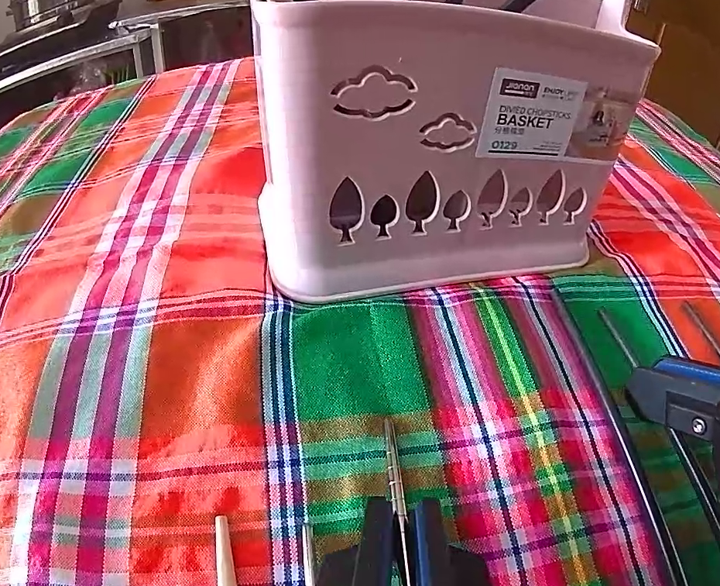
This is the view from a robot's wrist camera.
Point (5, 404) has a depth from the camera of 13.8 centimetres.
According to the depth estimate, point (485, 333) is 16.8 centimetres from the camera.
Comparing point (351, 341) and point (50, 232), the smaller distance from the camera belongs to point (351, 341).
